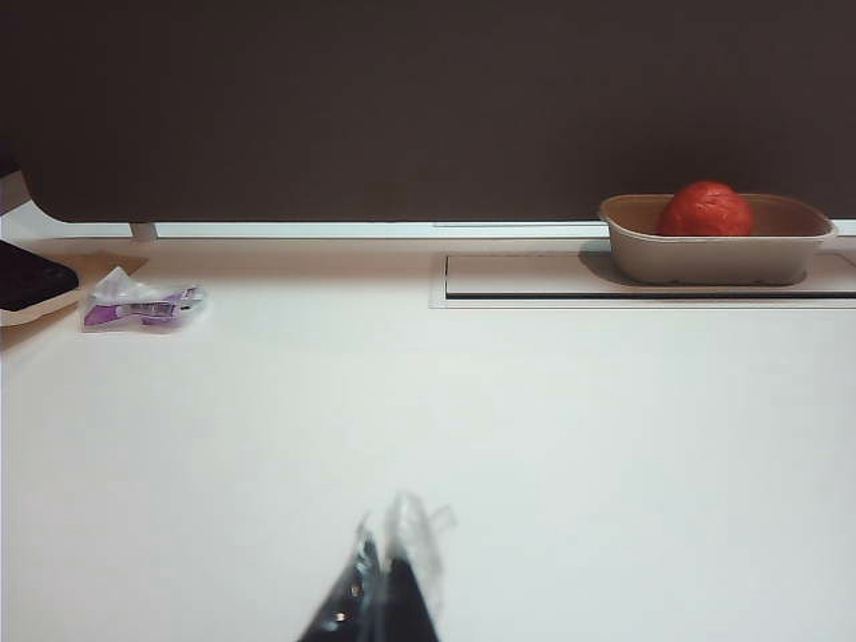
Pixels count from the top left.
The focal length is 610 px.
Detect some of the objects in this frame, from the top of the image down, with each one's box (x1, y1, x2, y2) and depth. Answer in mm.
1. red tomato: [657, 181, 753, 237]; 504 mm
2. beige bowl: [599, 194, 837, 285]; 555 mm
3. black device: [0, 241, 79, 312]; 527 mm

